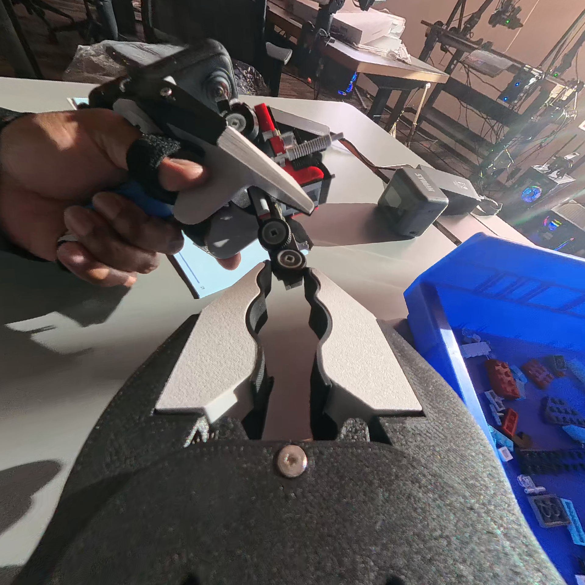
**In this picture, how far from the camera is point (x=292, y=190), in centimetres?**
The camera is 13.7 centimetres from point (x=292, y=190).

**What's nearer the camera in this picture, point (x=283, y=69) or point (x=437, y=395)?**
Point (x=437, y=395) is the nearer one.

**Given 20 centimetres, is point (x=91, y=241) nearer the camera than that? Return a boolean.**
true

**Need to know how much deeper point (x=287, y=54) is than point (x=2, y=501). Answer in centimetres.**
70.7 centimetres more distance.

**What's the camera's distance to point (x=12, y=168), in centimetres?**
13.6 centimetres.

